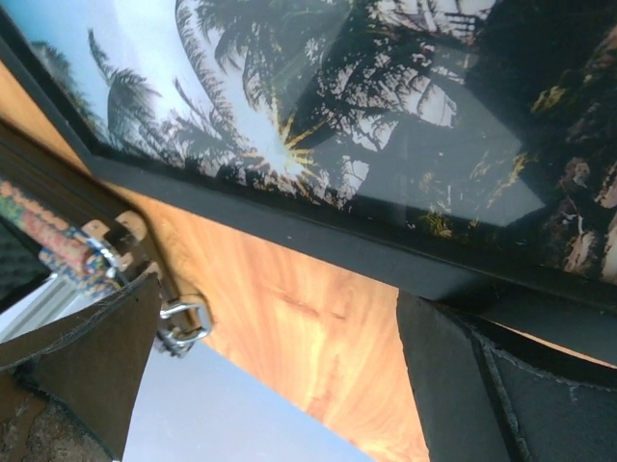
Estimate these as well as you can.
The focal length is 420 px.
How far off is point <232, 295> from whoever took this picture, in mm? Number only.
303
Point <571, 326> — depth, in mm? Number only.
101
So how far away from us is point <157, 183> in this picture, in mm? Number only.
193
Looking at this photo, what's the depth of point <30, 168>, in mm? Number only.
272
